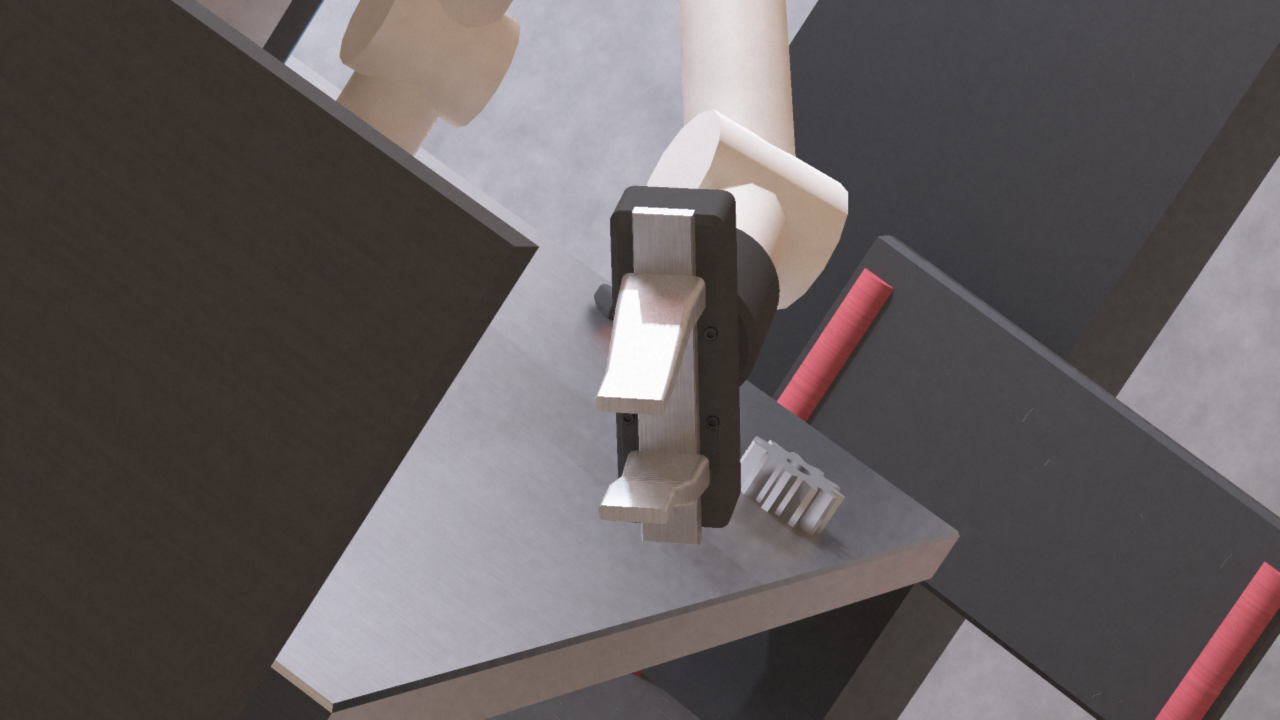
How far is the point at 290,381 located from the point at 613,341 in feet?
0.947

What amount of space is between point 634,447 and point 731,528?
0.338 m

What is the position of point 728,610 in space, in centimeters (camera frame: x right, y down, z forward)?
(3.6, 10.3, 166.5)

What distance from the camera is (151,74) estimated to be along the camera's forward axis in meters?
1.104

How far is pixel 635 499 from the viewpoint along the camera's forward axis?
4.485ft

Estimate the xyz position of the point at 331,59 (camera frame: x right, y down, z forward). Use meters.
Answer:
(-0.323, -0.314, 4.248)

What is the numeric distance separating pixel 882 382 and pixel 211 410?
77.89 inches

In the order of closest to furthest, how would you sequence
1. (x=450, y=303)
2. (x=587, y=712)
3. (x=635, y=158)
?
(x=450, y=303)
(x=587, y=712)
(x=635, y=158)

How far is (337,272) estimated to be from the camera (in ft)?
3.572

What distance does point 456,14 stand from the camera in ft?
5.824

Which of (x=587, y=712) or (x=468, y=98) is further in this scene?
(x=587, y=712)

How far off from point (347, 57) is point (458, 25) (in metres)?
0.052

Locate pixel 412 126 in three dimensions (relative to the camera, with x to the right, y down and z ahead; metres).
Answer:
(-0.100, -0.103, 1.791)

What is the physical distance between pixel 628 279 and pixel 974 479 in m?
1.653

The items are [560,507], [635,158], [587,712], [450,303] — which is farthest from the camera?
[635,158]

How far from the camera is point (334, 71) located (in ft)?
13.955

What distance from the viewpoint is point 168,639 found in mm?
1106

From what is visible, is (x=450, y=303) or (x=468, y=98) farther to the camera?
(x=468, y=98)

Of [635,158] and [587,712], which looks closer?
[587,712]

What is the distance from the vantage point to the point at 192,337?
1.102m

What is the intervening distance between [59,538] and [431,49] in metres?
0.686

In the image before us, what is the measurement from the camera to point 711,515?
1.435 m

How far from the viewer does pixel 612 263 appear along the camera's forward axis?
140.4cm
